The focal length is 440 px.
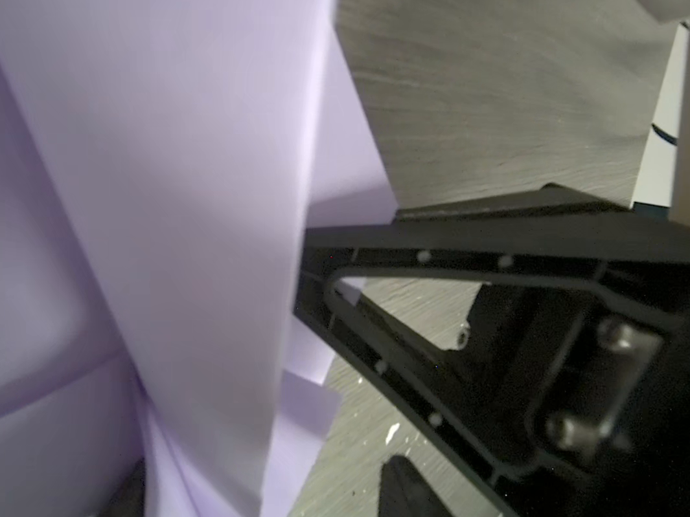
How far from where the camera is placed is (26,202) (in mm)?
66

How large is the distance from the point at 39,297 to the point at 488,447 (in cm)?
9.3

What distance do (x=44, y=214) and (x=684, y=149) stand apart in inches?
5.60

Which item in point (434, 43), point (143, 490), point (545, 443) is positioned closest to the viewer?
point (143, 490)

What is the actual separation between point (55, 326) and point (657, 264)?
110 millimetres

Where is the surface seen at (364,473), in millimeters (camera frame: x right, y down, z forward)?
(6, 88, 200)

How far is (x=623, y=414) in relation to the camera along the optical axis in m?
0.09

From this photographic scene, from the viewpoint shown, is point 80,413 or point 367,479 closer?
point 80,413

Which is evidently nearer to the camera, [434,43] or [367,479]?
[434,43]

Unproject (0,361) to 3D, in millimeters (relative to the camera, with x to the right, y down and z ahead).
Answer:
(-61, 17, 69)

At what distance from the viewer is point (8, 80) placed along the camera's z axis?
59 mm

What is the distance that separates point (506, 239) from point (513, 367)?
3.2cm

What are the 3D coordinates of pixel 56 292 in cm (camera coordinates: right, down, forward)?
(-5.4, 0.6, 7.4)

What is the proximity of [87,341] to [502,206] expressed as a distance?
9.8 cm

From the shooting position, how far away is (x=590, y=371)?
0.10 meters

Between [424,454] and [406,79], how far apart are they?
0.617ft

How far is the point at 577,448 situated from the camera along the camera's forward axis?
0.10m

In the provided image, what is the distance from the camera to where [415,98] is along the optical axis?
15.5 centimetres

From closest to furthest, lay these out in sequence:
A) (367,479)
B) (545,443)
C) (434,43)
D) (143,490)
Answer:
(143,490)
(545,443)
(434,43)
(367,479)

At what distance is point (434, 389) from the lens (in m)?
0.10

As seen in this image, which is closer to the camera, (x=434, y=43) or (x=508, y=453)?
(x=508, y=453)

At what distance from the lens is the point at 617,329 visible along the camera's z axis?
0.301 feet

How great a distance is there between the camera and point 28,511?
80mm
